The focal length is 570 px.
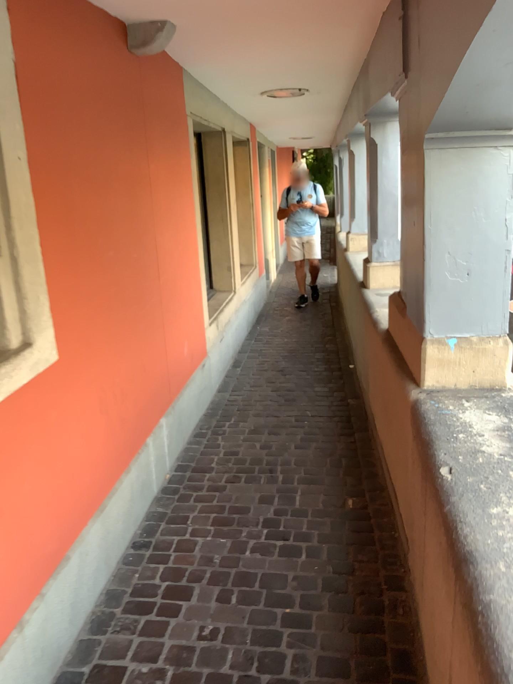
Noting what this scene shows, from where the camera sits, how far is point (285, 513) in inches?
101

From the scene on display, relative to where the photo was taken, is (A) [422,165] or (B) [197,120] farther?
(B) [197,120]

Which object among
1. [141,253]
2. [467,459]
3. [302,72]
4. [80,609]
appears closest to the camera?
[467,459]

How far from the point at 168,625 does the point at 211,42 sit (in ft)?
8.67

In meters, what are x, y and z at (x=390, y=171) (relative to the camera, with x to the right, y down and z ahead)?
(0.84, -1.07, 3.64)

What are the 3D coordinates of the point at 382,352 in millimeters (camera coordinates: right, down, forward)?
(606, 62, 2793)

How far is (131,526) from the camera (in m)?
2.43

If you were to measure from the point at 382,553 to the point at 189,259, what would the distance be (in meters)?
2.08

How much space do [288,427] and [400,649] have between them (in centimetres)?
174

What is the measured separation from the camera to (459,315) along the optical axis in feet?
6.65

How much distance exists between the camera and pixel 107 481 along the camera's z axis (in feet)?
7.34

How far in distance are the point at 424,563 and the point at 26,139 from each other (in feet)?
5.40

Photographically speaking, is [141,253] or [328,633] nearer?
[328,633]

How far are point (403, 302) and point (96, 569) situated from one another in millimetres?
1564

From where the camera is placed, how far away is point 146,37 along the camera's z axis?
250cm

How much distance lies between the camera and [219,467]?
3002mm

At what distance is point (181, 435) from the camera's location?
322 centimetres

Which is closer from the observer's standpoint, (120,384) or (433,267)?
(433,267)

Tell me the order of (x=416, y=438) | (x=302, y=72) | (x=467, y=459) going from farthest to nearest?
(x=302, y=72), (x=416, y=438), (x=467, y=459)

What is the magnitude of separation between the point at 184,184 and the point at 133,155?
78 cm

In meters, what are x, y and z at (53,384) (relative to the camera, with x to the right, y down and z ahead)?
(-0.65, 0.14, 1.83)

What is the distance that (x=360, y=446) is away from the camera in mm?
3168

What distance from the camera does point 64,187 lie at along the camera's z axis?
1.91 metres
